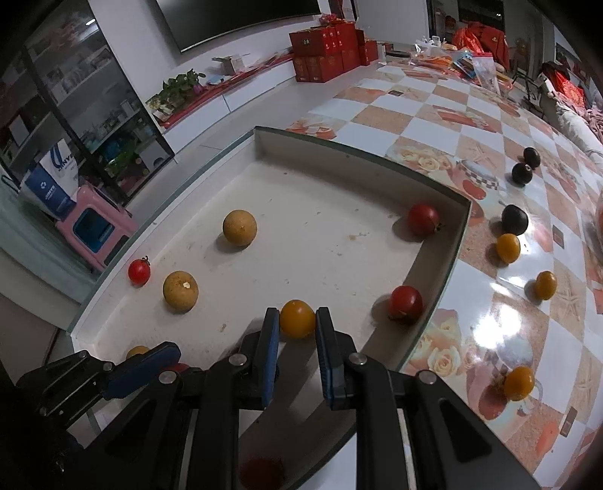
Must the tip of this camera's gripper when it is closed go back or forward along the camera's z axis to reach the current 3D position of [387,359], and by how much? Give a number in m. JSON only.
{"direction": "back", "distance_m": 0.018}

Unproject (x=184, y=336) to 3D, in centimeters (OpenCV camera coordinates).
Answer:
(-7.7, 5.5, 14.1)

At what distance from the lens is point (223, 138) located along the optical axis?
4.584ft

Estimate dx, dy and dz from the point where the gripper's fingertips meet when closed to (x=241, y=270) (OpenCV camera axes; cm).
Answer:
(-3.9, -2.8, 3.1)

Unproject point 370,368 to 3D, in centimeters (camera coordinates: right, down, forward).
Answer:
(2.7, 4.0, 7.3)

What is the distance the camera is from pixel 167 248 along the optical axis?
0.190 metres

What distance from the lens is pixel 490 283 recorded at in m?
0.120

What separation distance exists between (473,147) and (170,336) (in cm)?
35.3

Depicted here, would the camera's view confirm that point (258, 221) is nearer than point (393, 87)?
Yes

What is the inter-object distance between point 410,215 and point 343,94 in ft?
0.894

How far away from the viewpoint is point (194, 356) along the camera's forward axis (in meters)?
0.132

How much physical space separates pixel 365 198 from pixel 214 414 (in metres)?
0.170

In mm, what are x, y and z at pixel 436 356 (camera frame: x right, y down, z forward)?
(83, 58, 109)

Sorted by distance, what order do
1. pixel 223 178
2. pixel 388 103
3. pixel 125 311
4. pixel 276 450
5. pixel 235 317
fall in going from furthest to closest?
pixel 388 103
pixel 223 178
pixel 125 311
pixel 235 317
pixel 276 450

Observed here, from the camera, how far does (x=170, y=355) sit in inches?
4.64

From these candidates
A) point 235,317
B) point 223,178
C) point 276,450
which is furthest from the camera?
point 223,178

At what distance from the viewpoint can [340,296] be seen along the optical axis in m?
0.137

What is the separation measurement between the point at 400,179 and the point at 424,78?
381 millimetres

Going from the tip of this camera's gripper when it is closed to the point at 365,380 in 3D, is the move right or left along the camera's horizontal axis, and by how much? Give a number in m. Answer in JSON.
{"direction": "right", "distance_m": 0.022}

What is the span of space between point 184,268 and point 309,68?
7.422 feet

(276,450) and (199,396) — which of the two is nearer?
(199,396)

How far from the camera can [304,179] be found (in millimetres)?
198

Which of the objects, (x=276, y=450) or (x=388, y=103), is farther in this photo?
(x=388, y=103)

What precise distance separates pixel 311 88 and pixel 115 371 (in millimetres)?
2168

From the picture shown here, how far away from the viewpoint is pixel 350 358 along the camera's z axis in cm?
7.9

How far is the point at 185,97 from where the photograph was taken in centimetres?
126.1

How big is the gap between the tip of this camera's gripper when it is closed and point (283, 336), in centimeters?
1.3
